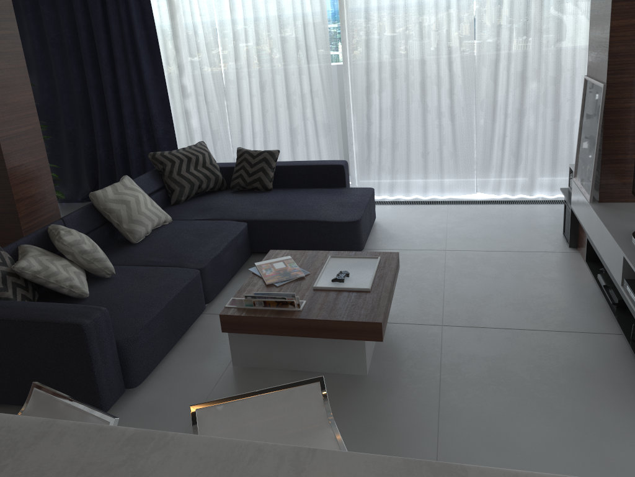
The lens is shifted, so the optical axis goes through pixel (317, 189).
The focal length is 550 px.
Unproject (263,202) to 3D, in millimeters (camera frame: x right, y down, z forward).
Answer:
(-436, 106, 4399)

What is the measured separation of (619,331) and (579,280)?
59 centimetres

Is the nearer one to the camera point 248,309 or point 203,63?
point 248,309

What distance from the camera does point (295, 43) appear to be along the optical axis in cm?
516

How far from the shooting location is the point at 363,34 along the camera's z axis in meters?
4.98

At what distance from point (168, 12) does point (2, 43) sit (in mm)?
1579

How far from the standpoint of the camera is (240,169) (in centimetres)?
481

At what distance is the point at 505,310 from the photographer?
3147 millimetres

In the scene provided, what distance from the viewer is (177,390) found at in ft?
8.81

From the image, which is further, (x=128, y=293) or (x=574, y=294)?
(x=574, y=294)

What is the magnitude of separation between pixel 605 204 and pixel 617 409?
133 centimetres

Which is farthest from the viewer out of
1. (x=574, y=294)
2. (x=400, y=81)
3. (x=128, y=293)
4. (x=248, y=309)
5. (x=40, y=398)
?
(x=400, y=81)

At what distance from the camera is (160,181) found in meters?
4.66

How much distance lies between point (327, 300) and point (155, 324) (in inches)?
35.5

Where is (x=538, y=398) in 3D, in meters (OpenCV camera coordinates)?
(0.98, 0.92, 2.42)

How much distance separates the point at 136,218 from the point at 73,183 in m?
2.77

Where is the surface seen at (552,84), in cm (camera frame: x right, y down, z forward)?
(201, -90, 469)

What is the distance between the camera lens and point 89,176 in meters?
6.04

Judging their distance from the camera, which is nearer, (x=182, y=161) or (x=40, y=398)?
(x=40, y=398)

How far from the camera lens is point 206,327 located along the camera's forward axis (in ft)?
10.7

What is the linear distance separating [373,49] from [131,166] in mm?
2822

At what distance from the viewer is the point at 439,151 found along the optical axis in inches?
200

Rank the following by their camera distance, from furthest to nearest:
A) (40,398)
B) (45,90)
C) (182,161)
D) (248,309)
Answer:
(45,90), (182,161), (248,309), (40,398)
